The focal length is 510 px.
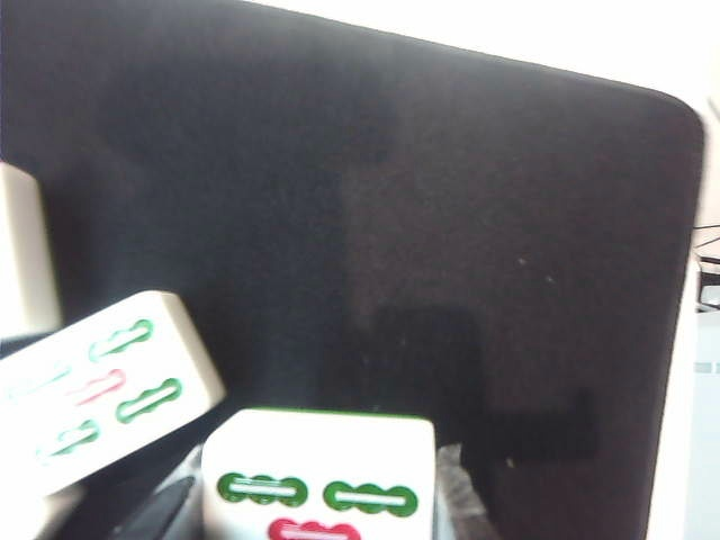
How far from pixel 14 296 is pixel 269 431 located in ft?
0.253

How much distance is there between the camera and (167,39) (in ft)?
0.519

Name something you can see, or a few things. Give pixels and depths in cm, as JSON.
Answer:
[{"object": "mahjong tile", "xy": [321, 478], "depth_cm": 9.4}]

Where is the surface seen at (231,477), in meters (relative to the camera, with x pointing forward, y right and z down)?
(0.096, -0.026, 0.039)

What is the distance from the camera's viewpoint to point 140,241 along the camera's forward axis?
0.150 metres

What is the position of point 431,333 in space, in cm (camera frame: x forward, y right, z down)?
(15.2, 1.8, 1.9)

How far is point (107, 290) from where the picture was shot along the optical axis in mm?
148

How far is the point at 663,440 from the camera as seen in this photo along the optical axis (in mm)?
155

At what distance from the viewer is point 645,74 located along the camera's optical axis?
0.551 feet

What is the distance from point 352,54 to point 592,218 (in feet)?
0.297

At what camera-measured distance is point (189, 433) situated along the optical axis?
0.144 metres

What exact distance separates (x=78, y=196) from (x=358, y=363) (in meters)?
0.096

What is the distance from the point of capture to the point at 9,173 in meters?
0.131

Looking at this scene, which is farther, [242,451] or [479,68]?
[479,68]

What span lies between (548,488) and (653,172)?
102 millimetres

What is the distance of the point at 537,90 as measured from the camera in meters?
0.163

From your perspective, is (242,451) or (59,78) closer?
(242,451)

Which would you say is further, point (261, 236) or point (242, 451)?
point (261, 236)
